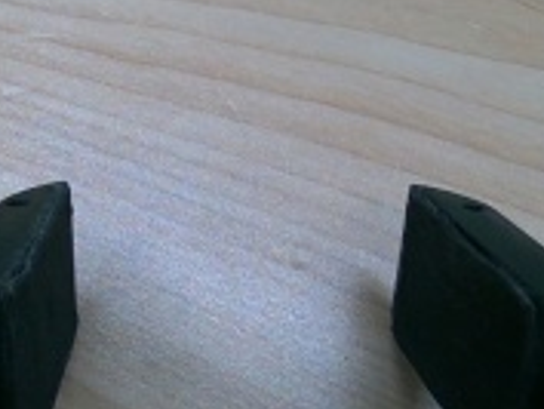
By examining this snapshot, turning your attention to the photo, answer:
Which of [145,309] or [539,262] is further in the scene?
[145,309]

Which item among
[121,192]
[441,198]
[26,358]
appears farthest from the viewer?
[121,192]

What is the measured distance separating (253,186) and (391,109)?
1.28 inches

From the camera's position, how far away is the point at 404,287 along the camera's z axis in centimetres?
9.7

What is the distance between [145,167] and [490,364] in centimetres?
6.8

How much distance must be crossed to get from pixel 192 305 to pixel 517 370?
2.05 inches

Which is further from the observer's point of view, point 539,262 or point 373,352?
point 373,352

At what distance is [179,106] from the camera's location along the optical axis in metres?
0.128

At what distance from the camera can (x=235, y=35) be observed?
13.8 centimetres

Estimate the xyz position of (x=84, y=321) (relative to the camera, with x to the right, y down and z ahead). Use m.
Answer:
(-0.030, 0.019, 0.104)

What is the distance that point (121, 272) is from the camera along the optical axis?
0.357ft

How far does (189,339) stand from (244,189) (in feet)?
0.097

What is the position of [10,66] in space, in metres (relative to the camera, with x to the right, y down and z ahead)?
(-0.052, -0.028, 0.128)

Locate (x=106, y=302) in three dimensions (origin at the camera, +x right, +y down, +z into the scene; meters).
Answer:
(-0.027, 0.016, 0.106)

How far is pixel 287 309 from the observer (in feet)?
0.358

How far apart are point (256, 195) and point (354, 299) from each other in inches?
0.98

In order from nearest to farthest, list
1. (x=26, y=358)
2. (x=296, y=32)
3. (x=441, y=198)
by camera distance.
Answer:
(x=26, y=358) < (x=441, y=198) < (x=296, y=32)

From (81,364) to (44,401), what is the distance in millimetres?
26

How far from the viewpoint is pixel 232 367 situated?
103 mm

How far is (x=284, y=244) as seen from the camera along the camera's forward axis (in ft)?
0.378

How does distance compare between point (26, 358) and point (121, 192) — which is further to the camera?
point (121, 192)

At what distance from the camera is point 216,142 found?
124mm

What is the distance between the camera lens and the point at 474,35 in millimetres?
145
